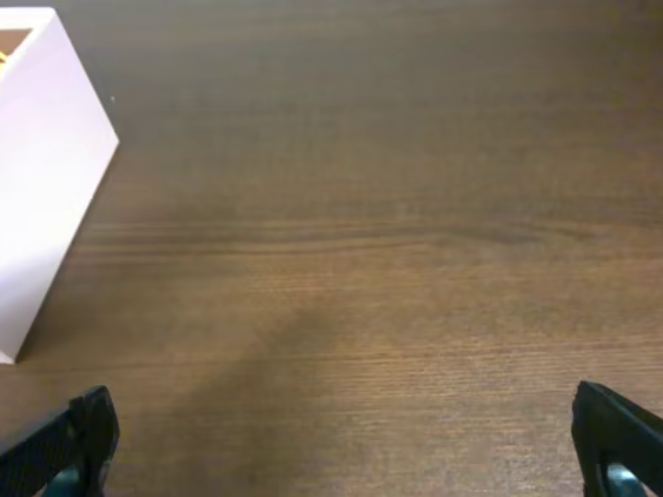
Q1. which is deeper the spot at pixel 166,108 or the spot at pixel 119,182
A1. The spot at pixel 166,108.

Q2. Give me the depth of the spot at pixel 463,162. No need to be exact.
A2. 0.33 m.

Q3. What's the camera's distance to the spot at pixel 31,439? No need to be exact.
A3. 0.07 m.

